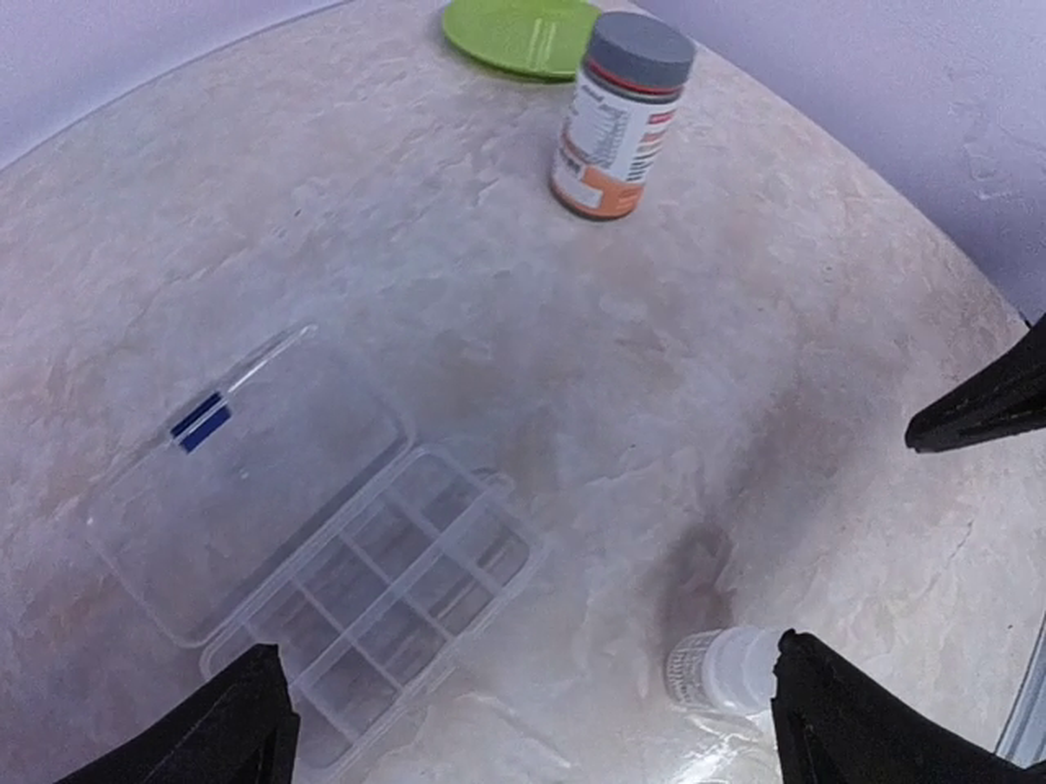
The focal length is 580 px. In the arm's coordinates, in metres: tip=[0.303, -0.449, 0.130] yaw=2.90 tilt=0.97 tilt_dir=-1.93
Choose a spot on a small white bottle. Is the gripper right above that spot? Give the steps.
Small white bottle: at (719, 670)
Going straight down, the gripper lands at: (479, 681)
Error right in the picture: about 0.075 m
Error up in the picture: about -0.001 m
Picture right, in the arm's axes = (cos(yaw), sin(yaw)) = (cos(2.90), sin(2.90)) = (-0.971, 0.239)
Picture up, in the arm's axes = (-sin(yaw), cos(yaw)) = (-0.239, -0.971)
Move = error right * picture right + error up * picture up = 0.075 * (-0.971, 0.239) + (-0.001) * (-0.239, -0.971) = (-0.073, 0.019) m
New position = tip + move = (0.303, -0.449) + (-0.073, 0.019) = (0.230, -0.430) m
Distance to move = sqrt((-0.073)^2 + 0.019^2) = 0.075 m
Lined up (within 0.02 m)? 0.075 >= 0.02, so no
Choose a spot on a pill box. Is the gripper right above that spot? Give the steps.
Pill box: at (311, 547)
Going straight down, the gripper lands at: (479, 681)
Error right in the picture: about -0.067 m
Error up in the picture: about 0.049 m
Picture right, in the arm's axes = (cos(yaw), sin(yaw)) = (cos(2.90), sin(2.90)) = (-0.971, 0.239)
Picture up, in the arm's axes = (-sin(yaw), cos(yaw)) = (-0.239, -0.971)
Move = error right * picture right + error up * picture up = -0.067 * (-0.971, 0.239) + 0.049 * (-0.239, -0.971) = (0.053, -0.064) m
New position = tip + move = (0.303, -0.449) + (0.053, -0.064) = (0.356, -0.513) m
Distance to move = sqrt(0.053^2 + (-0.064)^2) = 0.083 m
Lined up (within 0.02 m)? 0.083 >= 0.02, so no
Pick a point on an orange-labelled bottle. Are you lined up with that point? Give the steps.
Orange-labelled bottle: at (616, 115)
Going straight down, the gripper lands at: (479, 681)
Error right in the picture: about 0.054 m
Error up in the picture: about 0.234 m
Picture right, in the arm's axes = (cos(yaw), sin(yaw)) = (cos(2.90), sin(2.90)) = (-0.971, 0.239)
Picture up, in the arm's axes = (-sin(yaw), cos(yaw)) = (-0.239, -0.971)
Move = error right * picture right + error up * picture up = 0.054 * (-0.971, 0.239) + 0.234 * (-0.239, -0.971) = (-0.108, -0.214) m
New position = tip + move = (0.303, -0.449) + (-0.108, -0.214) = (0.195, -0.663) m
Distance to move = sqrt((-0.108)^2 + (-0.214)^2) = 0.240 m
Lined up (within 0.02 m)? 0.240 >= 0.02, so no
